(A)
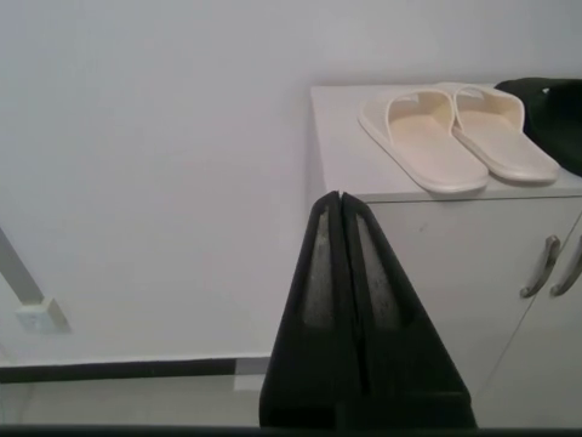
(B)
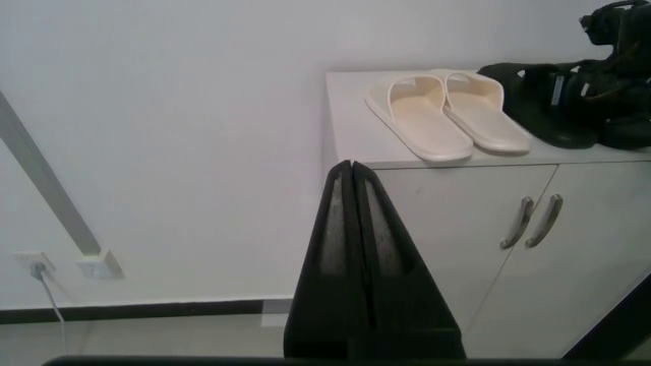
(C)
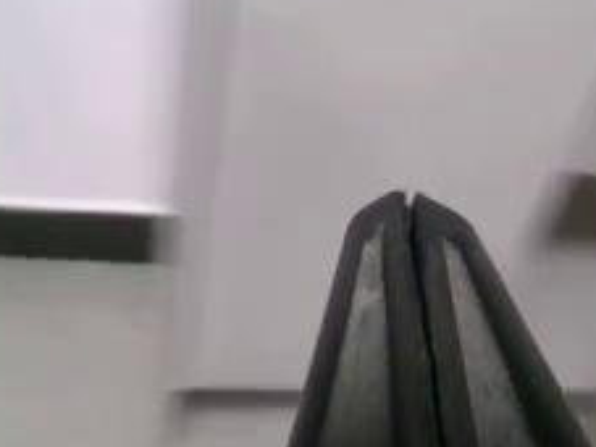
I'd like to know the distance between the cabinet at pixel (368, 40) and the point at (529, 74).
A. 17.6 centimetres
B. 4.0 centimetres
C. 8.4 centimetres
C. 8.4 centimetres
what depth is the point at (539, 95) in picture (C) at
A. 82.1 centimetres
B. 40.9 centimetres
B. 40.9 centimetres
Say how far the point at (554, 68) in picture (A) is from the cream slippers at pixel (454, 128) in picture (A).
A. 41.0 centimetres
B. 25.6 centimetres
B. 25.6 centimetres
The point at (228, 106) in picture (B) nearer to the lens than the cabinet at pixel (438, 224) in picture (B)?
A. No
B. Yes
A. No
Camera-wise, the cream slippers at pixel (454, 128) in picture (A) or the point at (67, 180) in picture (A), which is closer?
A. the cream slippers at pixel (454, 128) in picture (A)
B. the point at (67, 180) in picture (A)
A. the cream slippers at pixel (454, 128) in picture (A)
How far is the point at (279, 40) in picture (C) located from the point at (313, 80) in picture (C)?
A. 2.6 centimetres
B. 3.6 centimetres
A. 2.6 centimetres
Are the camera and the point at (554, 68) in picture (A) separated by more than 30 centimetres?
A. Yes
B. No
A. Yes
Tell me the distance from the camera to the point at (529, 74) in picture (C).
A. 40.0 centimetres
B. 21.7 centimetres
A. 40.0 centimetres
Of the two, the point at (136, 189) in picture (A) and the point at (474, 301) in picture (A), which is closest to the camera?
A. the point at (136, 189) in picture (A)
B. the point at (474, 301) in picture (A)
B. the point at (474, 301) in picture (A)
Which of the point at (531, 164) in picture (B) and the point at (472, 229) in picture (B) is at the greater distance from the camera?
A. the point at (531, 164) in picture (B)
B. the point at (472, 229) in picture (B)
B. the point at (472, 229) in picture (B)
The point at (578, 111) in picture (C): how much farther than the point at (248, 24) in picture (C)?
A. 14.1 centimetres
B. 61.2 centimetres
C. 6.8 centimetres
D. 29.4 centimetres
C. 6.8 centimetres
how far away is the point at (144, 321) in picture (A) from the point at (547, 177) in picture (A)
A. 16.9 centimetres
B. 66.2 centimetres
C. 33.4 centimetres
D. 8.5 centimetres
B. 66.2 centimetres
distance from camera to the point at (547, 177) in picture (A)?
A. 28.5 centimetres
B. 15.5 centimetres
A. 28.5 centimetres
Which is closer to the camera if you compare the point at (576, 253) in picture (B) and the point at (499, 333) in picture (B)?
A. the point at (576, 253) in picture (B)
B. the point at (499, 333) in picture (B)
A. the point at (576, 253) in picture (B)
